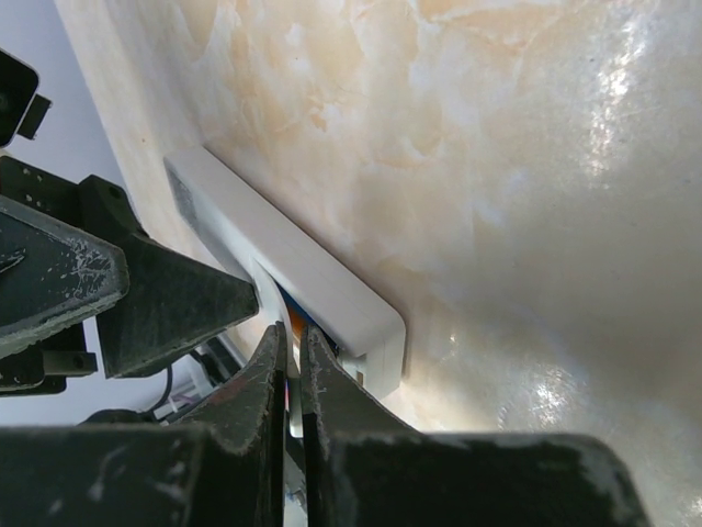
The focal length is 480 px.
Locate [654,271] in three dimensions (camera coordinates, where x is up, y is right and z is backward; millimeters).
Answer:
(-1, 46, -76)

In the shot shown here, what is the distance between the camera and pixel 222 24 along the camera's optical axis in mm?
156

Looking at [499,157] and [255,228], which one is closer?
[499,157]

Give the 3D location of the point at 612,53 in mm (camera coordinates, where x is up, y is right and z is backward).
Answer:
(28, 35, -67)

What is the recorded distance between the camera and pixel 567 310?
9.2 cm

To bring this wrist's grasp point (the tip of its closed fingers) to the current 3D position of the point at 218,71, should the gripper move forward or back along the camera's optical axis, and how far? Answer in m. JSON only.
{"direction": "forward", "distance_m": 0.025}

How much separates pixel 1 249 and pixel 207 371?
318 mm

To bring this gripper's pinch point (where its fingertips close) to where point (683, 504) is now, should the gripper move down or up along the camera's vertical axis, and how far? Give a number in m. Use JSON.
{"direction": "down", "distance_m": 0.022}

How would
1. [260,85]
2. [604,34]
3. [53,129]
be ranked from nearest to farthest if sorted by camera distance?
[604,34] → [260,85] → [53,129]

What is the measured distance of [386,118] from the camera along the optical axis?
10.9 centimetres

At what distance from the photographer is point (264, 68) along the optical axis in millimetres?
145

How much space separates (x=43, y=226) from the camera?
0.122m

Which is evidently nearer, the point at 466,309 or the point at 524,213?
the point at 524,213

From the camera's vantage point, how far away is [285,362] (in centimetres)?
11.1

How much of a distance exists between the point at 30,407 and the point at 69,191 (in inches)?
20.03

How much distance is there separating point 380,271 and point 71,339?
145 mm

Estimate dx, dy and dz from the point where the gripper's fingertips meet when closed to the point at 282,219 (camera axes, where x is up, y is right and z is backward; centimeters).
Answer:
(3.8, -0.9, -2.5)

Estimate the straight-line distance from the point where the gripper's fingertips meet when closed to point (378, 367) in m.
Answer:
0.028

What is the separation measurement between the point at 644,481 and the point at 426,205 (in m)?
0.069

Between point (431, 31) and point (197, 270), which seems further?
point (197, 270)

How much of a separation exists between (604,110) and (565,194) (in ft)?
0.050

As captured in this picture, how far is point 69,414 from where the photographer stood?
61.3 cm

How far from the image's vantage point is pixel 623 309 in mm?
83

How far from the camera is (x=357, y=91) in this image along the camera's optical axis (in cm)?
11.4

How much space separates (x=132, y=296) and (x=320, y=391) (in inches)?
5.34

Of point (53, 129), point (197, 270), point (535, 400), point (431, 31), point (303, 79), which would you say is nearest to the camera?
point (431, 31)

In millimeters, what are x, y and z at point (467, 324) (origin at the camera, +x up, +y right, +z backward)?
(-15, 28, -118)
